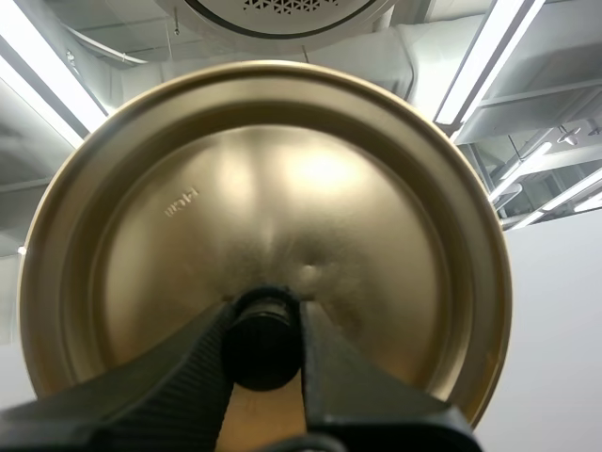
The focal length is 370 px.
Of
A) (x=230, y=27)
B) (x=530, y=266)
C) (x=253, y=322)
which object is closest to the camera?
(x=253, y=322)

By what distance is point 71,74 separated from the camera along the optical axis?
1399 millimetres

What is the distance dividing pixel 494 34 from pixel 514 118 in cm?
104.6

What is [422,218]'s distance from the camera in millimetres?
155

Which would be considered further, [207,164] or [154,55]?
[154,55]

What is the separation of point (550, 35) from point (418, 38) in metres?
0.64

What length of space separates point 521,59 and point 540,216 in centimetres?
269.6

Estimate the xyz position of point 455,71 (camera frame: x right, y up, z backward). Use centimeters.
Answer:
(80.5, 83.9, -197.6)

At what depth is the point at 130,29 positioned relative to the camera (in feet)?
6.14

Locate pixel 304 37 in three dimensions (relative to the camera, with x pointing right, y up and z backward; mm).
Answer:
(-13, 710, -1374)

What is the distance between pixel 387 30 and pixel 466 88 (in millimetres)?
534

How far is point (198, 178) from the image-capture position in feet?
0.49

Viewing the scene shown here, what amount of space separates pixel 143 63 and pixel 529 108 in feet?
7.77

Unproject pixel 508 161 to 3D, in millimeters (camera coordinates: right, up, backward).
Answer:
(1887, 599, -3417)

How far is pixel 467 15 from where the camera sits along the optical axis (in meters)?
2.04

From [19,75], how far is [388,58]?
5.326 ft

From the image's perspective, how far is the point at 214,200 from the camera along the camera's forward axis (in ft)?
0.49

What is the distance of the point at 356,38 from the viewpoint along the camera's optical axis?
1934 millimetres

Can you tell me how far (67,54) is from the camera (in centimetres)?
171.8

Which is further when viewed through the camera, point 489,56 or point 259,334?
point 489,56

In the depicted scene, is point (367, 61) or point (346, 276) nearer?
point (346, 276)

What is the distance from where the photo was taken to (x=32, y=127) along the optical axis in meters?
1.71

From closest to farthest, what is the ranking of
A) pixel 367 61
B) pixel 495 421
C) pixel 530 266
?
pixel 495 421
pixel 530 266
pixel 367 61
